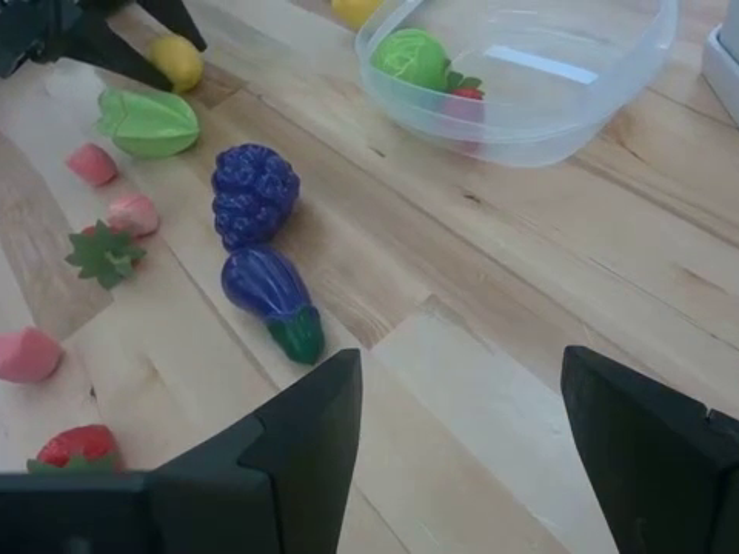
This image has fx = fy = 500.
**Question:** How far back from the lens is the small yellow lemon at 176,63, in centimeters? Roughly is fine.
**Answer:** It's about 40 cm away.

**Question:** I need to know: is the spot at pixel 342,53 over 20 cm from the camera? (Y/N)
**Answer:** Y

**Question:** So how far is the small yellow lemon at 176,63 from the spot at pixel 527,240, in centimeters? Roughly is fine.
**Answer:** About 31 cm, straight-line.

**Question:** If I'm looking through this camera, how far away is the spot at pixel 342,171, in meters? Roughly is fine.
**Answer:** It's about 0.33 m away.

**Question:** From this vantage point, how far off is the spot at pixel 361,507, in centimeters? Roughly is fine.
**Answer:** It's 21 cm away.

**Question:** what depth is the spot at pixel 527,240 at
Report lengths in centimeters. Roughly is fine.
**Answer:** Looks like 26 cm.

